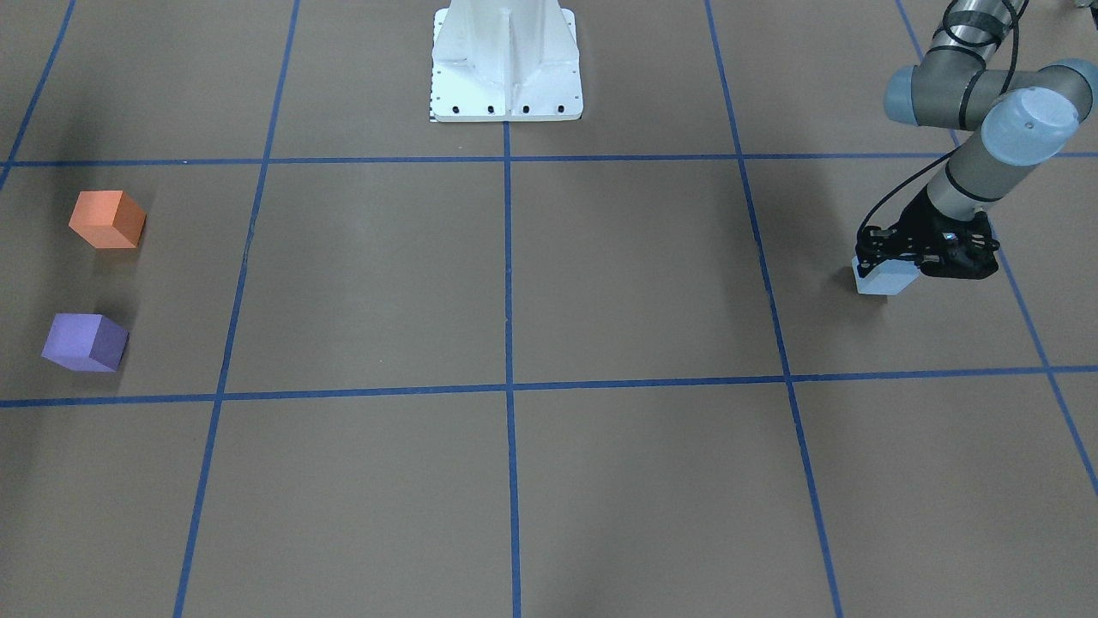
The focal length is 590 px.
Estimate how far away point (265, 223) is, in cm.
92.3
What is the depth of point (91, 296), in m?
0.858
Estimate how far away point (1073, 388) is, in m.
0.878
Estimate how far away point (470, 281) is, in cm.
90.0
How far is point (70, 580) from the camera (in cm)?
70.9
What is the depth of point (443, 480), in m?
0.776
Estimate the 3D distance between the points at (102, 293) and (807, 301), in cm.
105.3
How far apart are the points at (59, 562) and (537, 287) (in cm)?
69.3
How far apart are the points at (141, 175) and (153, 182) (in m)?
0.023
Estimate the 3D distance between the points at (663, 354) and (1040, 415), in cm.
54.7
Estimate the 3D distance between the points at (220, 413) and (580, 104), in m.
0.751
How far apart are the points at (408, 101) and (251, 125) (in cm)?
26.6
